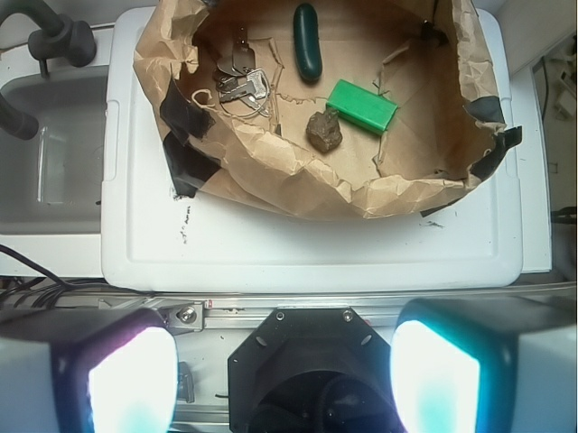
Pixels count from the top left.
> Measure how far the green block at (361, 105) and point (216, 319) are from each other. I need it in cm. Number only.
24.9
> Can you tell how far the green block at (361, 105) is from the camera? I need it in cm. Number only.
28.4
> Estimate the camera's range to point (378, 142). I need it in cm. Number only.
29.5
